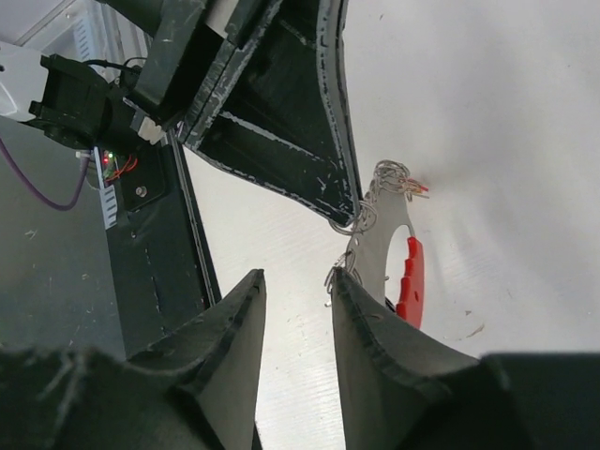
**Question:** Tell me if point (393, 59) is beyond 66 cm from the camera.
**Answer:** No

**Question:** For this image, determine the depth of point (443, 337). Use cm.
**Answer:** 34.8

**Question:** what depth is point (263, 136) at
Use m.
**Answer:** 0.165

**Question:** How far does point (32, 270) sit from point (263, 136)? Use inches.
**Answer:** 23.1

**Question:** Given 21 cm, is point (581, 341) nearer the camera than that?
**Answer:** No

